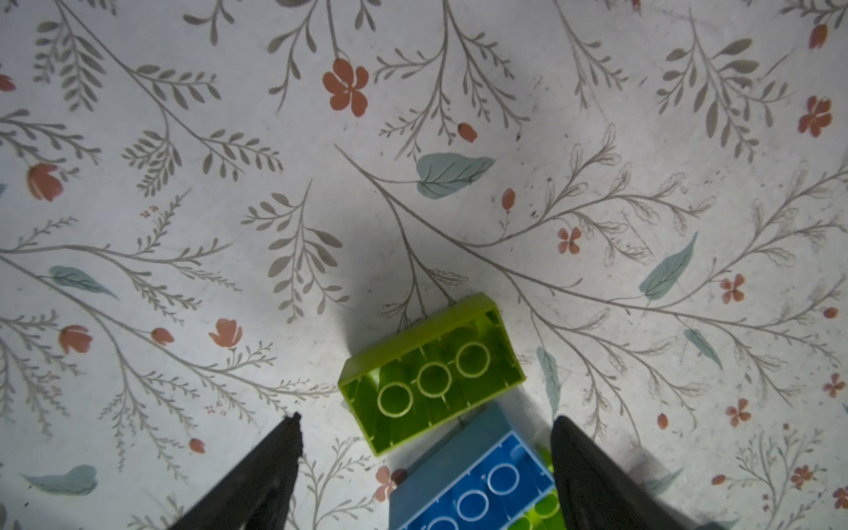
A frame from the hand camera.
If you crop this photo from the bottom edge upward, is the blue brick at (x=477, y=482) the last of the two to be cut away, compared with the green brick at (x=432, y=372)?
no
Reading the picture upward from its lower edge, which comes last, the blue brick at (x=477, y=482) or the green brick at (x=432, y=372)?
the green brick
